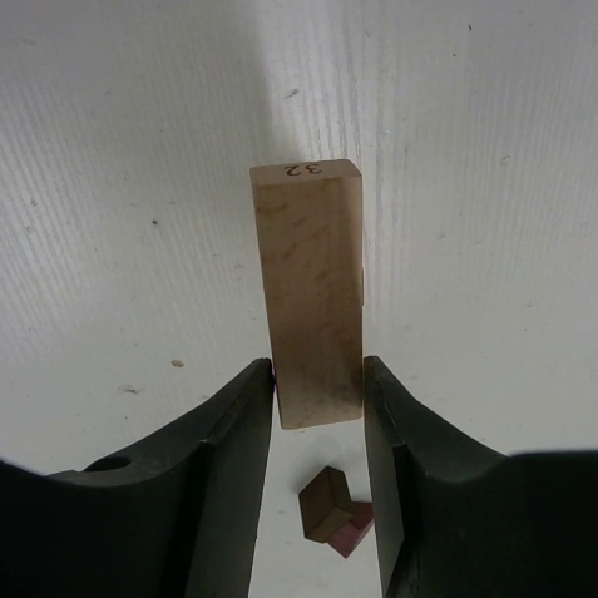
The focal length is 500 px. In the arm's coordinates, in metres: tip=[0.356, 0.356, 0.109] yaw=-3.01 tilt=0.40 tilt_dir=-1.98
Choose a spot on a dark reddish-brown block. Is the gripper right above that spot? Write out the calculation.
Dark reddish-brown block: at (325, 502)
Going straight down, the gripper lands at: (317, 368)
Offset right in the picture ≈ 0.011 m
Offset up in the picture ≈ -0.143 m
Picture right, in the arm's axes = (cos(yaw), sin(yaw)) = (cos(-3.01), sin(-3.01)) = (-0.991, -0.131)
Picture up, in the arm's axes = (-sin(yaw), cos(yaw)) = (0.131, -0.991)
Move = offset right × picture right + offset up × picture up = 0.011 × (-0.991, -0.131) + (-0.143) × (0.131, -0.991) = (-0.030, 0.140) m
Goal = tip + move = (0.356, 0.356) + (-0.030, 0.140) = (0.326, 0.496) m
Distance to move = √((-0.030)² + 0.140²) = 0.143 m
Lined up (within 0.02 m)? 0.143 ≥ 0.02, so no
